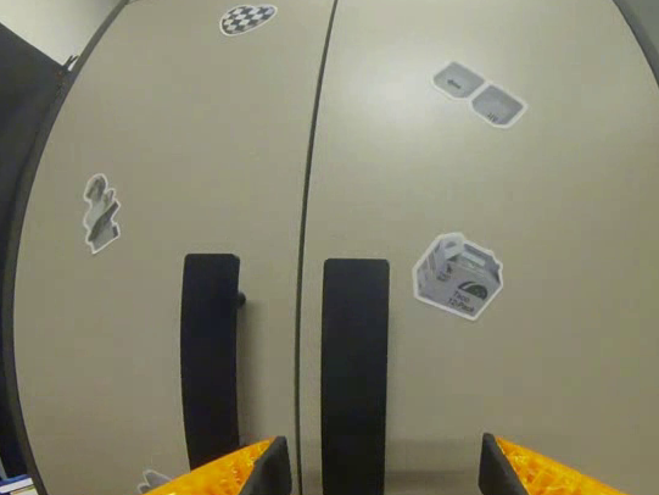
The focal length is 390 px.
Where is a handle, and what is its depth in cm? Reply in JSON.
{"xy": [356, 279], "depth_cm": 17.9}
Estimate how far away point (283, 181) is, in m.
0.219
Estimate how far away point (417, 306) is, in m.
0.207
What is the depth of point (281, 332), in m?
0.207
